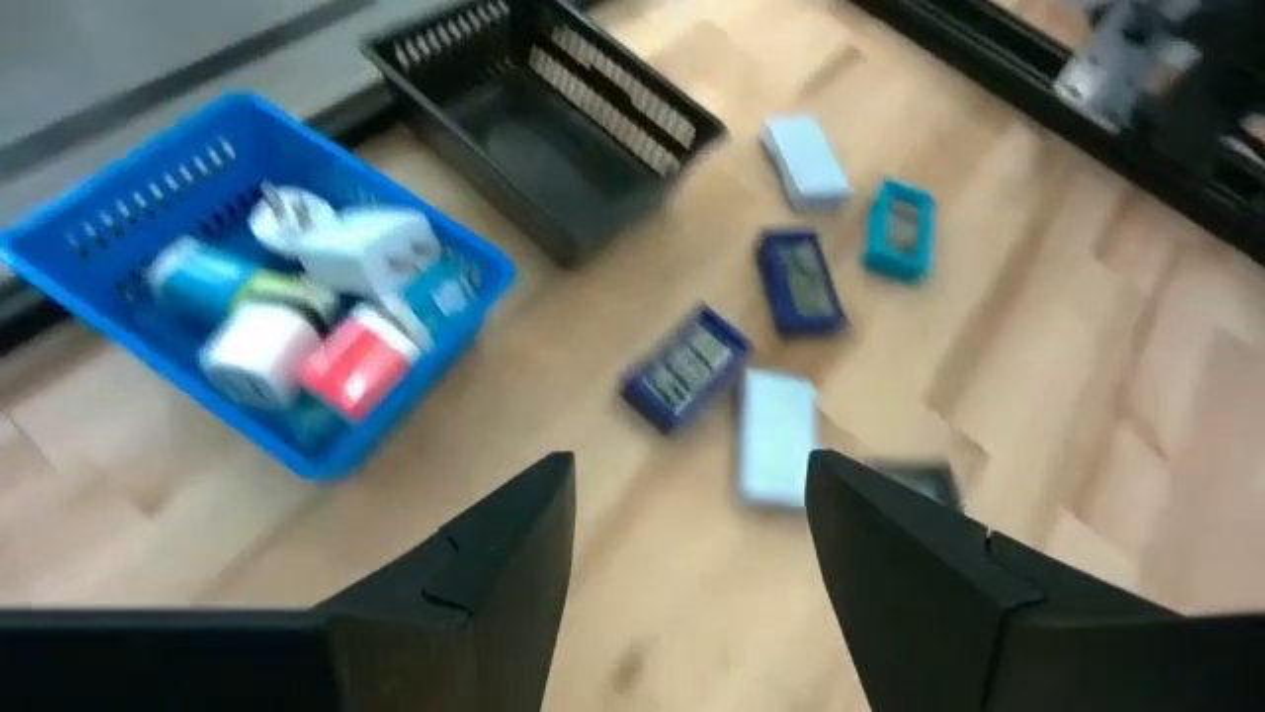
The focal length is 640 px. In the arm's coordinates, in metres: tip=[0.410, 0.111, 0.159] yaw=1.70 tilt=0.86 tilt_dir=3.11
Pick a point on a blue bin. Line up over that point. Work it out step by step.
Blue bin: at (178, 190)
Where the gripper would land: (588, 607)
Gap right in the picture ~ -0.183 m
Gap up in the picture ~ 0.156 m
Picture right, in the arm's axes = (cos(yaw), sin(yaw)) = (cos(1.70), sin(1.70)) = (-0.129, 0.992)
Picture up, in the arm's axes = (-sin(yaw), cos(yaw)) = (-0.992, -0.129)
Move = gap right * picture right + gap up * picture up = -0.183 * (-0.129, 0.992) + 0.156 * (-0.992, -0.129) = (-0.131, -0.202) m
New position = tip + move = (0.410, 0.111) + (-0.131, -0.202) = (0.279, -0.091) m
Length of the move = sqrt((-0.131)**2 + (-0.202)**2) = 0.241 m
Lined up to begin with (within 0.02 m)? 0.241 >= 0.02, so no
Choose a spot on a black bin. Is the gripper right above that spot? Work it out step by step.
Black bin: at (574, 135)
Where the gripper would land: (588, 607)
Gap right in the picture ~ -0.018 m
Gap up in the picture ~ 0.256 m
Picture right, in the arm's axes = (cos(yaw), sin(yaw)) = (cos(1.70), sin(1.70)) = (-0.129, 0.992)
Picture up, in the arm's axes = (-sin(yaw), cos(yaw)) = (-0.992, -0.129)
Move = gap right * picture right + gap up * picture up = -0.018 * (-0.129, 0.992) + 0.256 * (-0.992, -0.129) = (-0.252, -0.051) m
New position = tip + move = (0.410, 0.111) + (-0.252, -0.051) = (0.158, 0.060) m
Length of the move = sqrt((-0.252)**2 + (-0.051)**2) = 0.257 m
Lined up (within 0.02 m)? 0.257 >= 0.02, so no
